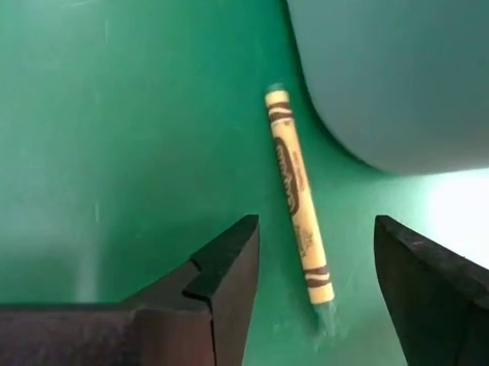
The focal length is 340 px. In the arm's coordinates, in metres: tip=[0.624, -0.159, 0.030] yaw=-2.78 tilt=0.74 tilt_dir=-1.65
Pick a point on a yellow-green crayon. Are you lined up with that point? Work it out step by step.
Yellow-green crayon: at (299, 204)
Going straight down, the gripper lands at: (314, 238)
Offset right in the picture: about -0.005 m
Offset up in the picture: about 0.012 m
Picture right, in the arm's axes = (cos(yaw), sin(yaw)) = (cos(-2.78), sin(-2.78)) = (-0.935, -0.354)
Picture up, in the arm's axes = (-sin(yaw), cos(yaw)) = (0.354, -0.935)
Move = offset right * picture right + offset up * picture up = -0.005 * (-0.935, -0.354) + 0.012 * (0.354, -0.935) = (0.009, -0.009) m
New position = tip + move = (0.624, -0.159) + (0.009, -0.009) = (0.633, -0.168) m
Length of the move = sqrt(0.009^2 + (-0.009)^2) = 0.013 m
Lined up (within 0.02 m)? 0.013 < 0.02, so yes
